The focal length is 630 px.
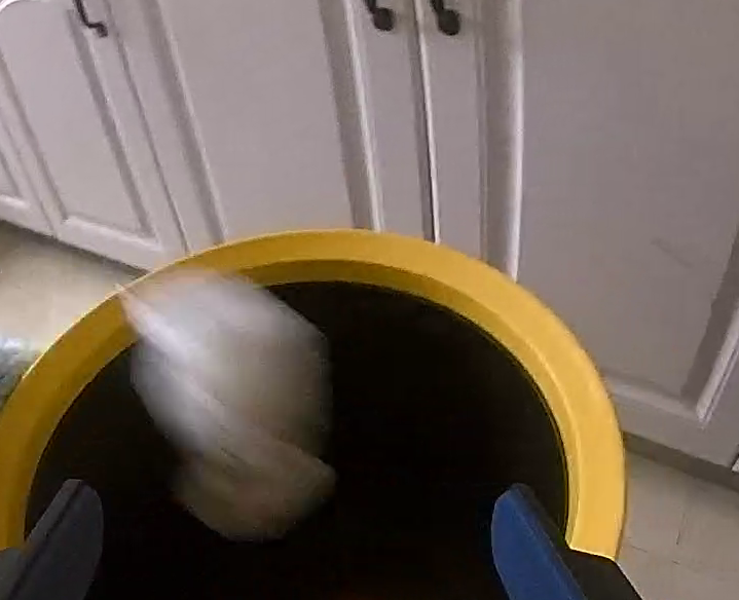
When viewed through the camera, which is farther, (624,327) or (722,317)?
(624,327)

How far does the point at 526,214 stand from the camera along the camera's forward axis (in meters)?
0.581

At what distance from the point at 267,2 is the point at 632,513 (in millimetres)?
706

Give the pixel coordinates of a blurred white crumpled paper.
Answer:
[241, 403]

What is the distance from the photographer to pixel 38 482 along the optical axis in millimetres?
251

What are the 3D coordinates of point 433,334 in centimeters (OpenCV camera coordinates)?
(3.2, 1.7, 32.0)

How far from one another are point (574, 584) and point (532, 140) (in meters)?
0.492

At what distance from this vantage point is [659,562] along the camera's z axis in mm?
651

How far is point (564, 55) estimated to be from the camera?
18.11 inches

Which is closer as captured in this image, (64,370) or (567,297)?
(64,370)

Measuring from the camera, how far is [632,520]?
69.6cm

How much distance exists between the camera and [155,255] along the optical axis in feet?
3.204

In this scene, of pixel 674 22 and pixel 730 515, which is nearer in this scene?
pixel 674 22

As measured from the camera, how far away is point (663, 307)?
1.844 ft

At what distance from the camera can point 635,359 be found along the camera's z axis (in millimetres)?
620

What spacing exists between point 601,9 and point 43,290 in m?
1.141

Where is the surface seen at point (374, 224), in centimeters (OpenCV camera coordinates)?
(0.6, -8.3, 69.2)

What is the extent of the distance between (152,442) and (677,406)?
54.8cm
